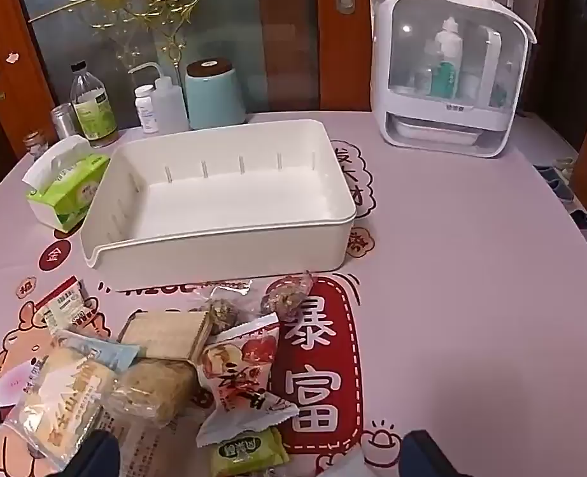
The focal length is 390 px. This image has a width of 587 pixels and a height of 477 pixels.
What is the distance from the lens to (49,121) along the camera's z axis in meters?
0.761

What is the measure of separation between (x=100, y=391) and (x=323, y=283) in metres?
0.269

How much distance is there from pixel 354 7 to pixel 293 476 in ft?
2.525

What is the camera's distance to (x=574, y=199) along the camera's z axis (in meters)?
1.826

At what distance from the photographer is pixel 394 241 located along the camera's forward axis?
0.499 meters

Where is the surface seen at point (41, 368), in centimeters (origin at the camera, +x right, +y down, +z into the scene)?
(-26.1, 12.3, 32.4)

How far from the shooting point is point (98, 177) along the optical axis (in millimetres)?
562

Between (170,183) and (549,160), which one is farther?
(549,160)

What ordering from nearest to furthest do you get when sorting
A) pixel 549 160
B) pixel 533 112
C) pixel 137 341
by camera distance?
1. pixel 137 341
2. pixel 549 160
3. pixel 533 112

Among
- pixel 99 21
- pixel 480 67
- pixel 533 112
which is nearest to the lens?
pixel 480 67

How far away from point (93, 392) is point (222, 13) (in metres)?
0.708

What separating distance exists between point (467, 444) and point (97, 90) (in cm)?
83.5

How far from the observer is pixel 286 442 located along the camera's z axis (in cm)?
31.0

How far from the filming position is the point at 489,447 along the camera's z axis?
11.73 inches

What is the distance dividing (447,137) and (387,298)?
0.376 meters

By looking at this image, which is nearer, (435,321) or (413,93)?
(435,321)

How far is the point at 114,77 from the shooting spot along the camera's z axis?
756mm

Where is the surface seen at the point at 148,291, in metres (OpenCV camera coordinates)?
(-0.175, 0.060, 0.444)

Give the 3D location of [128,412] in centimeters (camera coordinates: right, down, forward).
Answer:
(-13.3, 13.6, 26.9)

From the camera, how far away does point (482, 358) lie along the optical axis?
37.0 centimetres

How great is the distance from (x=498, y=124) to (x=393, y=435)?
55.2 cm

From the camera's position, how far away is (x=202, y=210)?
0.551 meters

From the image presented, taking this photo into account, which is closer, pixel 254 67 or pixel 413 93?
pixel 413 93
